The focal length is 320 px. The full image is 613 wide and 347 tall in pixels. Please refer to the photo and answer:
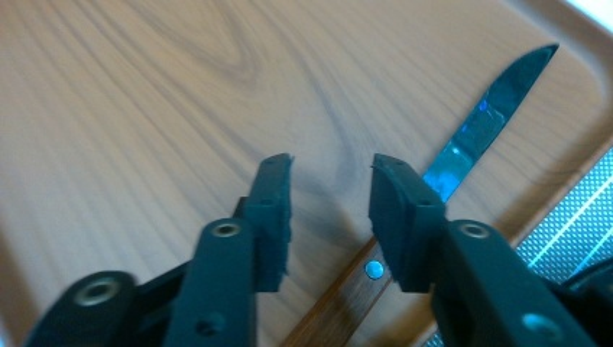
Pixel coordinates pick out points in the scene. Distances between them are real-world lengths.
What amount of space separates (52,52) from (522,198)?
214 mm

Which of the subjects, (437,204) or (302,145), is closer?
(437,204)

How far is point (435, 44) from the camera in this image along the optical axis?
154 mm

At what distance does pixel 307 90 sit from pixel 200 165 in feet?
0.188

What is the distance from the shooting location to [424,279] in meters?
0.076

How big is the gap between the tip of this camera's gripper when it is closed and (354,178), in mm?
19

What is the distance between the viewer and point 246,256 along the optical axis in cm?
6.1

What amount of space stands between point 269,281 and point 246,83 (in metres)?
0.096

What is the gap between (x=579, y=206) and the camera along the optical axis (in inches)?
5.14

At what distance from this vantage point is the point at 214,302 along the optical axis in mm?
51

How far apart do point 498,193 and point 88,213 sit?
0.526 feet

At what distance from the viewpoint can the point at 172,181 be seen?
0.124 m

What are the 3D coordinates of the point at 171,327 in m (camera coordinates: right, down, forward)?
(-0.020, 0.023, 0.046)

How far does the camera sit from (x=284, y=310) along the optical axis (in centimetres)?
10.9

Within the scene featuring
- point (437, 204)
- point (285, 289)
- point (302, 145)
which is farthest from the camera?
point (302, 145)

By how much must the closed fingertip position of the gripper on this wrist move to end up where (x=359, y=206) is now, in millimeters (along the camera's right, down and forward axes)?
(12, 6, 11)

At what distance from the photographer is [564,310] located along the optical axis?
0.049 meters

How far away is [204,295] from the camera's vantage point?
0.052m

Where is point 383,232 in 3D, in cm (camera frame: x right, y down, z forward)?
(2.1, 1.6, 8.7)

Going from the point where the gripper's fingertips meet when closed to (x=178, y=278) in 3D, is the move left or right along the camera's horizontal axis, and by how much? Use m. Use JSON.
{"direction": "left", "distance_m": 0.035}

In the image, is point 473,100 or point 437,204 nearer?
point 437,204

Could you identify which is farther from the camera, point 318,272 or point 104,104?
point 104,104

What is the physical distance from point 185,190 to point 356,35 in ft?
0.355

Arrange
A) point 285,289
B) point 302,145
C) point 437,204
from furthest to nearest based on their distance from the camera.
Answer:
point 302,145
point 285,289
point 437,204

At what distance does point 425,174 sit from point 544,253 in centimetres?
5.6

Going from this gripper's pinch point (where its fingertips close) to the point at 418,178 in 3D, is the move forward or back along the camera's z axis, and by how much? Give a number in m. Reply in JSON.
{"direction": "back", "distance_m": 0.029}

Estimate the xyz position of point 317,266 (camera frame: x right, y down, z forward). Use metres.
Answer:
(0.004, 0.034, 0.115)
